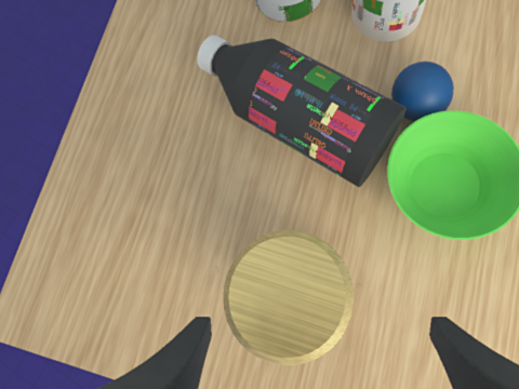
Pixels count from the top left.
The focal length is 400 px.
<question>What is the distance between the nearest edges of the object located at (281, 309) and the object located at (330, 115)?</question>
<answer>56 mm</answer>
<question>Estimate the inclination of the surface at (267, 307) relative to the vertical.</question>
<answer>90°</answer>
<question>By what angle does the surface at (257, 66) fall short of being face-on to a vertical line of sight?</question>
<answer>6°</answer>
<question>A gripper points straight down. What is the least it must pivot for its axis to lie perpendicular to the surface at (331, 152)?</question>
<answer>57°</answer>
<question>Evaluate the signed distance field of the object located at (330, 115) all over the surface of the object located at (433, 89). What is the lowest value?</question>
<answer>4 mm</answer>
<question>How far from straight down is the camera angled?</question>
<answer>18°</answer>
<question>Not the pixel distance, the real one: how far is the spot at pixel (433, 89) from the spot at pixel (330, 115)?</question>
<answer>83 mm</answer>
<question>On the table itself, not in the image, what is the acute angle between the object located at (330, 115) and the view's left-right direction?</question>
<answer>35°</answer>
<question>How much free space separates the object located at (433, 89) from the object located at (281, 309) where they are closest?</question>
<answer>127 mm</answer>
